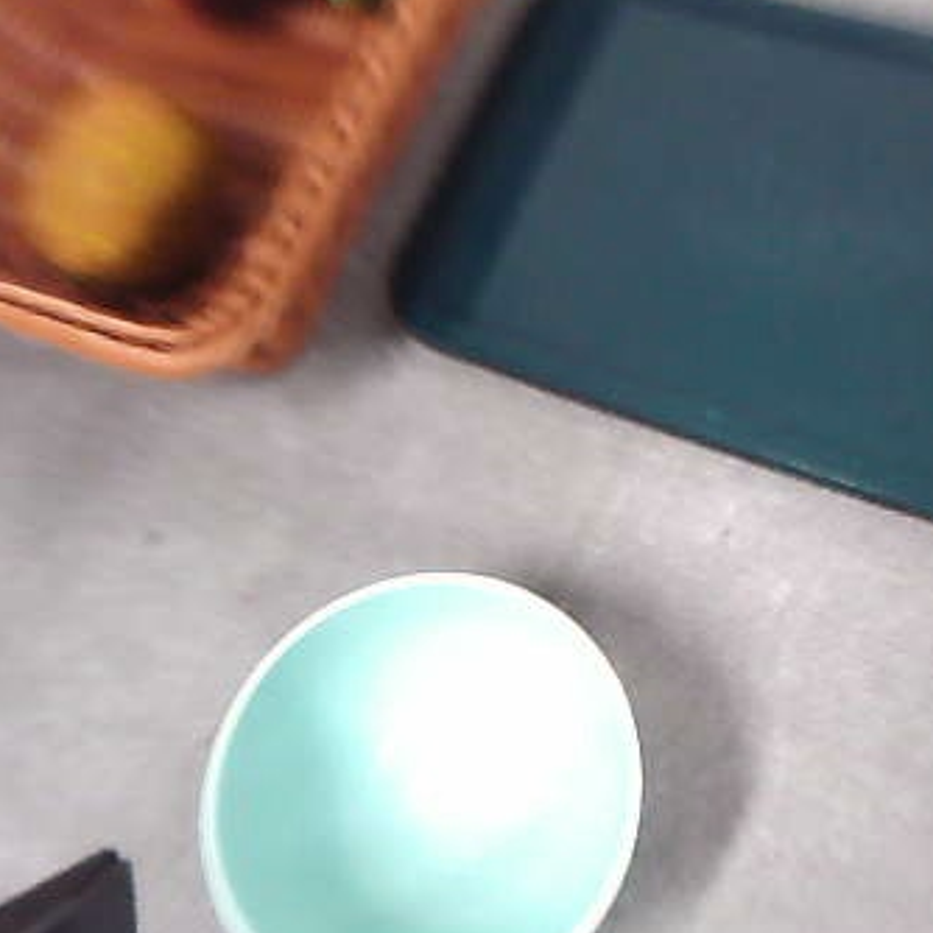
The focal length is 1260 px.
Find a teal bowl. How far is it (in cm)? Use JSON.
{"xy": [420, 800], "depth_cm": 38.5}
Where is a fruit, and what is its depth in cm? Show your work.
Position in the image: (121, 171)
Endpoints: (78, 280), (167, 102)
Apparent size = √((167 − 78)² + (280 − 102)²) = 199 px
Real size ≈ 6.7 cm
Distance from the camera = focal length × real size ÷ apparent size = 1260 × 6.7 ÷ 199 = 42.4 cm
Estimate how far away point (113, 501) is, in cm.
44.3
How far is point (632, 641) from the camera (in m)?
0.39
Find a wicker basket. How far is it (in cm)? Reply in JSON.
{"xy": [34, 4], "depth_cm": 47.3}
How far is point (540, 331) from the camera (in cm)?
42.5
